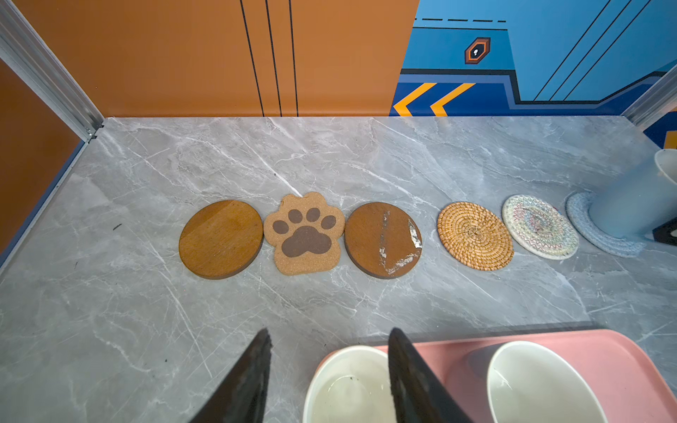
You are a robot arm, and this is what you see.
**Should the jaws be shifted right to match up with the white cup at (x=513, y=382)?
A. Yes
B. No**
A. Yes

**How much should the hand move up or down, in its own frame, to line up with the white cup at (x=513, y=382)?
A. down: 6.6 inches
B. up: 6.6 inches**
A. down: 6.6 inches

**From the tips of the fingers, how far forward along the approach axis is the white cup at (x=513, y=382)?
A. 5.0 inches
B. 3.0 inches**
B. 3.0 inches

